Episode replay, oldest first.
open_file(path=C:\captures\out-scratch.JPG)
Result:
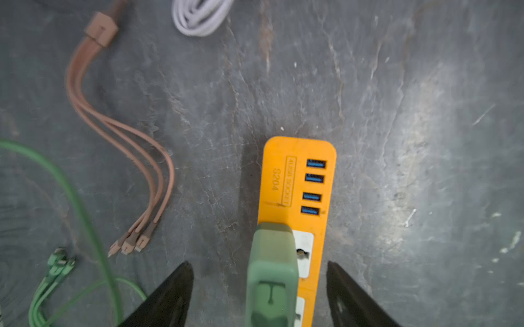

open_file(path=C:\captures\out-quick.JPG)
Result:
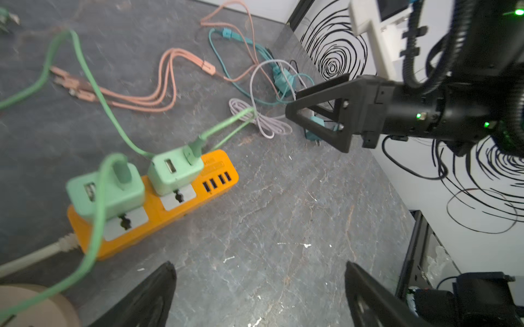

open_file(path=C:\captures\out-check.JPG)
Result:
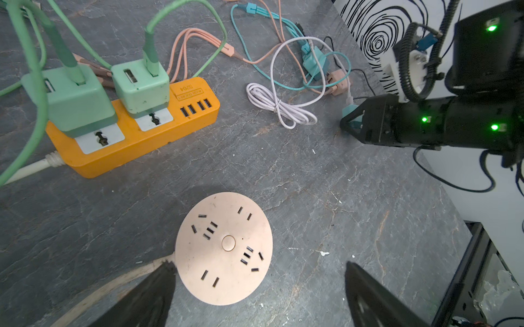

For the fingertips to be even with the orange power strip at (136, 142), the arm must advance 11.3 cm.
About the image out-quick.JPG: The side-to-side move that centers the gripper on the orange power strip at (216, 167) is 5.3 cm to the left.
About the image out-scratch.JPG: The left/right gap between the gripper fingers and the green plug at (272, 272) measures 0.7 cm to the right.
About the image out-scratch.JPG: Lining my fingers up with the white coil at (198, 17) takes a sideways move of 4.6 cm to the left.
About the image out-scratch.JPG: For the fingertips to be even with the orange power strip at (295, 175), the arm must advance 4.9 cm.
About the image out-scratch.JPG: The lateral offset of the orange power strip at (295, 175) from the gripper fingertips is 2.5 cm to the right.
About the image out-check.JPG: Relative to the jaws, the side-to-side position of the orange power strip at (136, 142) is 12.1 cm to the left.
